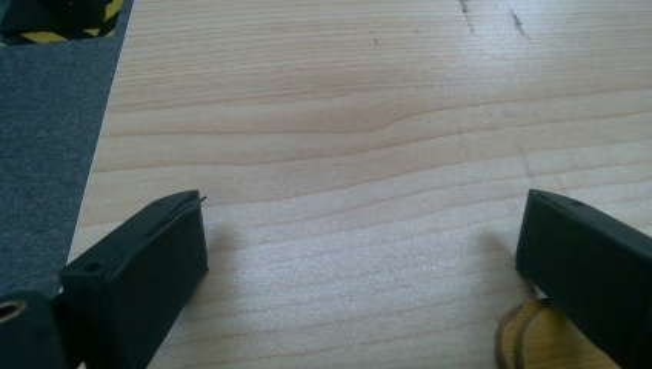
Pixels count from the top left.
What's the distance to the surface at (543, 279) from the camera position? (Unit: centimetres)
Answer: 7.9
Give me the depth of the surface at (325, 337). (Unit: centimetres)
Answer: 8.9
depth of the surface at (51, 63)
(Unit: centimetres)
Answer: 99.6
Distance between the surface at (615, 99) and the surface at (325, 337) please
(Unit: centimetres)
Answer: 13.6
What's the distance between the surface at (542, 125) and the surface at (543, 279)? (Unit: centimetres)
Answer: 6.6
